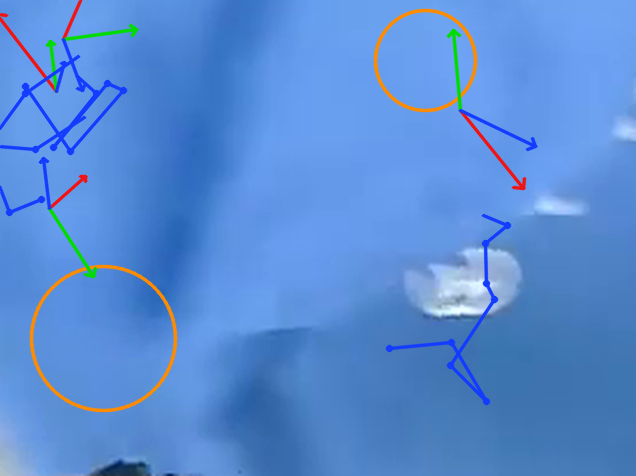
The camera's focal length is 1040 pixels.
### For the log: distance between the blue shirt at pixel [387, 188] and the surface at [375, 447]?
Going straight from the blue shirt at pixel [387, 188] to the surface at [375, 447] covers 5.1 cm.

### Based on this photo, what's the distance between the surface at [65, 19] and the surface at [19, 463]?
The straight-line distance between the surface at [65, 19] and the surface at [19, 463] is 9.1 cm.

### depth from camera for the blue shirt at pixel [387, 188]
From the viewpoint of this photo, the blue shirt at pixel [387, 188] is 18.4 cm away.

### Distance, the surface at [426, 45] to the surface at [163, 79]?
The distance separating the surface at [426, 45] and the surface at [163, 79] is roughly 4.4 cm.

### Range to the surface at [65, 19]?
The camera is separated from the surface at [65, 19] by 17.4 cm.

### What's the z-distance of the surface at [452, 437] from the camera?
The depth at the surface at [452, 437] is 19.9 cm.

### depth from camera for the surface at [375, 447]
The surface at [375, 447] is at a depth of 20.0 cm.

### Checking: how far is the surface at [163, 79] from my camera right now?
The camera sees the surface at [163, 79] at a depth of 17.7 cm.

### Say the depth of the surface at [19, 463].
The surface at [19, 463] has a depth from the camera of 20.7 cm.

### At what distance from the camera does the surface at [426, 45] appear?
The camera sees the surface at [426, 45] at a depth of 17.5 cm.

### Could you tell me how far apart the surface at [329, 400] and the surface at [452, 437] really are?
The distance of the surface at [329, 400] from the surface at [452, 437] is about 2.4 cm.

